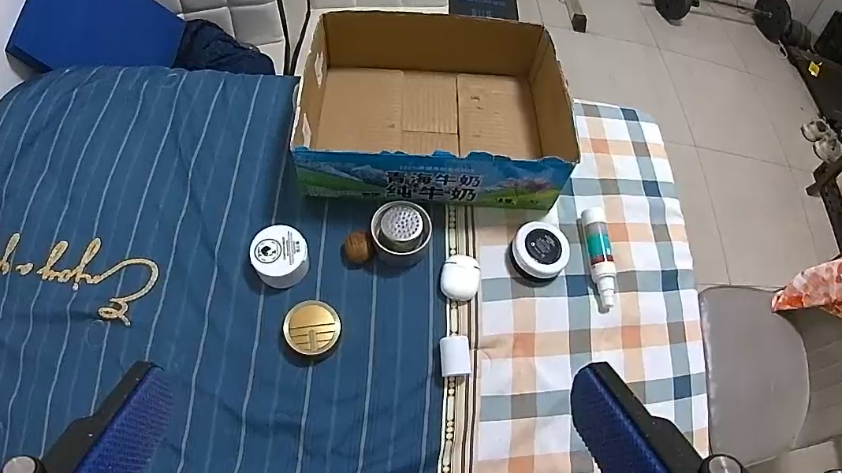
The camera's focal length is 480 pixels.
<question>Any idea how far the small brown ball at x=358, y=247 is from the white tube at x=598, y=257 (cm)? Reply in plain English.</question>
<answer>The small brown ball and the white tube are 30.1 centimeters apart.</answer>
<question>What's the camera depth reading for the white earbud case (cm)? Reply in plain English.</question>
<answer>Seen from the camera, the white earbud case lies at a depth of 55.5 centimeters.</answer>
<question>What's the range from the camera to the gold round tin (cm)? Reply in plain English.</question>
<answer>From the viewpoint of this photo, the gold round tin is 51.9 centimeters away.</answer>
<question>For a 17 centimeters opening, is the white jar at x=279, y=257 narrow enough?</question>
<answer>Yep</answer>
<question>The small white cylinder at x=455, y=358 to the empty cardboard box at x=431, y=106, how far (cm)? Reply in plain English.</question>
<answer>Straight-line distance, the small white cylinder to the empty cardboard box: 36.8 centimeters.</answer>
